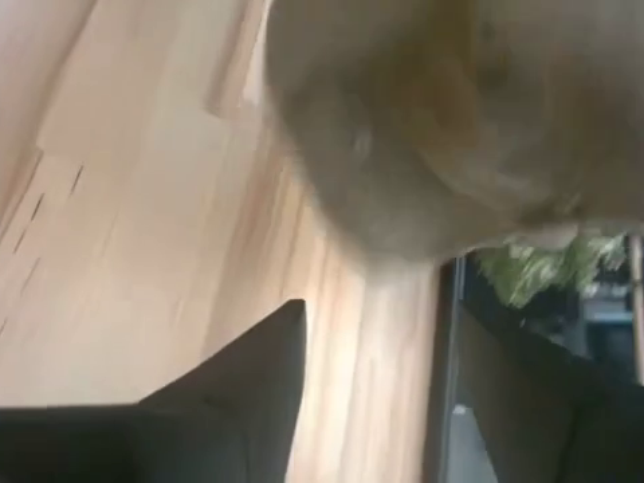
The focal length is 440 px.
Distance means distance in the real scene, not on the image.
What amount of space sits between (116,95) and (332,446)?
0.893 feet

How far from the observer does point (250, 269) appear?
28.2cm

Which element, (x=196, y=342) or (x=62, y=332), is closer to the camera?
(x=62, y=332)

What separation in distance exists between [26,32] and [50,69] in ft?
0.05

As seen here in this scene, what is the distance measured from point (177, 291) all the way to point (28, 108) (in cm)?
11.0

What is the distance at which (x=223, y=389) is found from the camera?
6.3 cm

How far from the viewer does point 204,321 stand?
9.98 inches

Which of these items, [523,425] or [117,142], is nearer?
[523,425]

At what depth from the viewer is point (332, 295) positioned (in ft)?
1.11

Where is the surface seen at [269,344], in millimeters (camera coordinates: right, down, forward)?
(-9, 19, 79)

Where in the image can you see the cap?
(495, 109)

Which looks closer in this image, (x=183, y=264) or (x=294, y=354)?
(x=294, y=354)

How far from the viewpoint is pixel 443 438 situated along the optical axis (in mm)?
430

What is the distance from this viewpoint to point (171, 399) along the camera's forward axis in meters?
0.06

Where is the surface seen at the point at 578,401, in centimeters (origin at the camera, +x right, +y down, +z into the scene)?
(3.6, 2.2, 5.8)

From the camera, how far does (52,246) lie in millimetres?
200

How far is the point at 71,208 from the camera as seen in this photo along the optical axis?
0.21 metres

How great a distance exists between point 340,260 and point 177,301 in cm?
14.3
